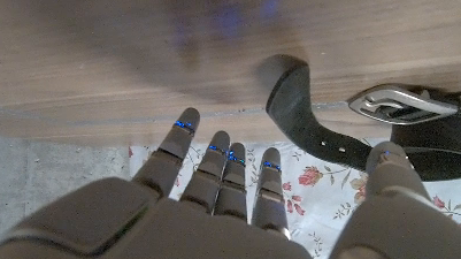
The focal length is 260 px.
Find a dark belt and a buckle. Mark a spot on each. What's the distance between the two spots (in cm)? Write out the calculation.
Dark belt: pixel (446, 139), depth: about 23.3 cm
Buckle: pixel (387, 104), depth: about 20.0 cm
Offset in the image plane: about 7.5 cm
Depth offset = 23.3 - 20.0 = 3.3 cm
Total distance = sqrt(offset in the image plane^2 + depth offset^2) = sqrt(7.5^2 + 3.3^2) = 8.2 cm
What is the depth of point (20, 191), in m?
0.474
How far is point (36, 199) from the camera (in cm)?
50.0
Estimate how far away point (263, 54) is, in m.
0.136
